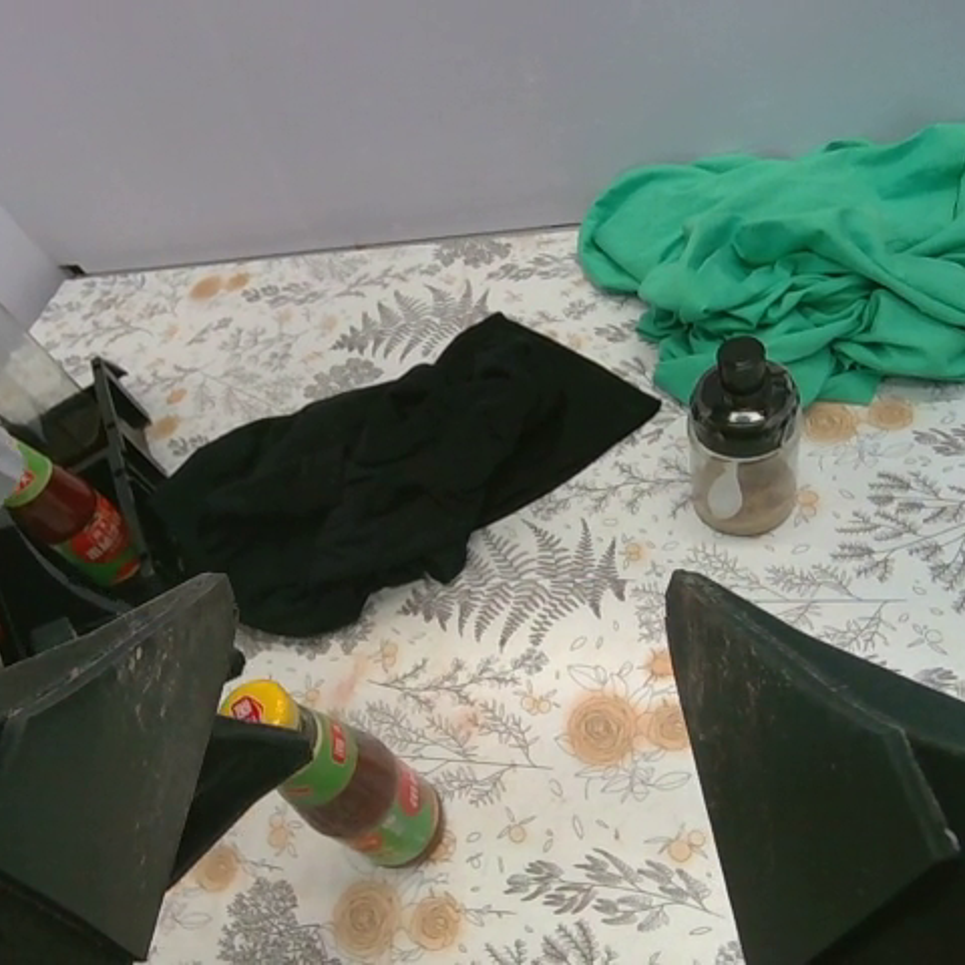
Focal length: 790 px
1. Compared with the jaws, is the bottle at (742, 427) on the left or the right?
right
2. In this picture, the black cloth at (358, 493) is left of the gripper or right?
left
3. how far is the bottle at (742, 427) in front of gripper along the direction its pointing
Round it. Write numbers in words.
twenty-two centimetres
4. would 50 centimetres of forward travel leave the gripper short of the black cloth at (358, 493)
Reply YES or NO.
NO
